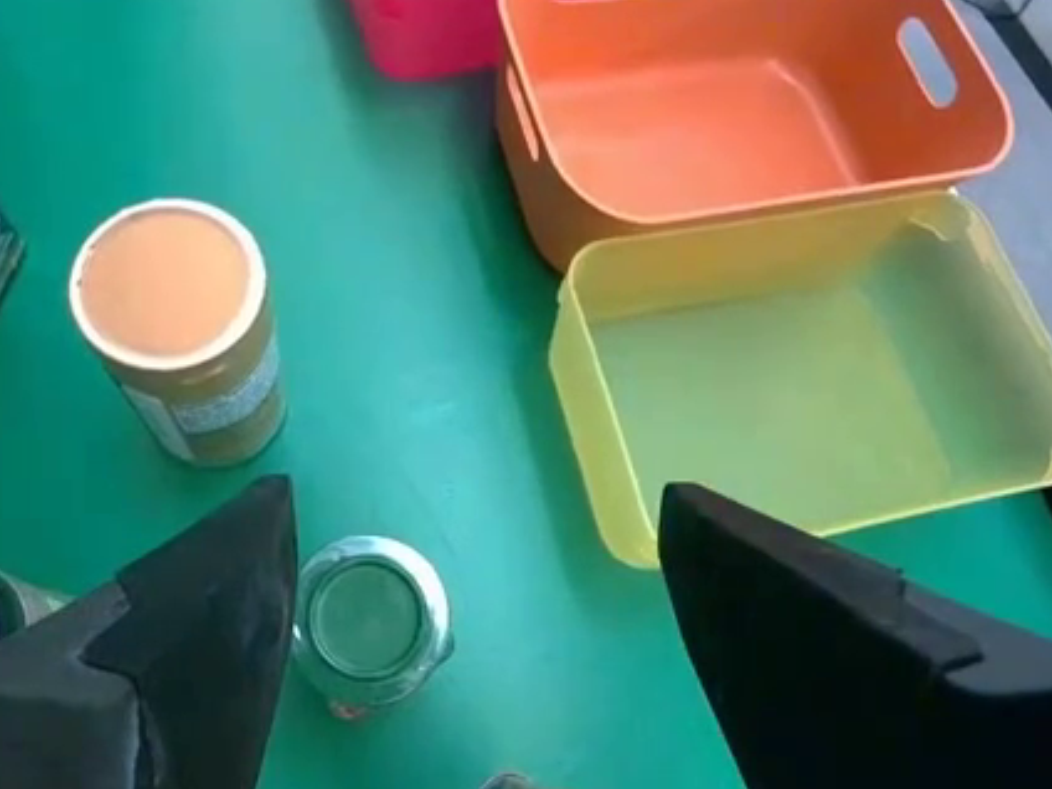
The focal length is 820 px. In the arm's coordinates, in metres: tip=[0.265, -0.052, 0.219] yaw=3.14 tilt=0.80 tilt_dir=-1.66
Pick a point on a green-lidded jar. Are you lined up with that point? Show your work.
Green-lidded jar: at (375, 641)
Spot straight below the gripper: (413, 631)
Offset right in the image: about -0.010 m
Offset up in the image: about -0.003 m
Image right, in the arm's axes = (cos(yaw), sin(yaw)) = (cos(3.14), sin(3.14)) = (-1.000, 0.002)
Image up, in the arm's axes = (-sin(yaw), cos(yaw)) = (-0.002, -1.000)
Move = offset right * image right + offset up * image up = -0.010 * (-1.000, 0.002) + (-0.003) * (-0.002, -1.000) = (0.010, 0.003) m
New position = tip + move = (0.265, -0.052) + (0.010, 0.003) = (0.275, -0.049) m
Distance to move = sqrt(0.010^2 + 0.003^2) = 0.010 m
Lined up (within 0.02 m)? 0.010 < 0.02, so yes
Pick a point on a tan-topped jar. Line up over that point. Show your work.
Tan-topped jar: at (169, 308)
Spot straight below the gripper: (413, 631)
Offset right in the image: about -0.072 m
Offset up in the image: about 0.090 m
Image right, in the arm's axes = (cos(yaw), sin(yaw)) = (cos(3.14), sin(3.14)) = (-1.000, 0.002)
Image up, in the arm's axes = (-sin(yaw), cos(yaw)) = (-0.002, -1.000)
Move = offset right * image right + offset up * image up = -0.072 * (-1.000, 0.002) + 0.090 * (-0.002, -1.000) = (0.072, -0.090) m
New position = tip + move = (0.265, -0.052) + (0.072, -0.090) = (0.337, -0.142) m
Distance to move = sqrt(0.072^2 + (-0.090)^2) = 0.115 m
Lined up before moving (within 0.02 m)? 0.115 >= 0.02, so no
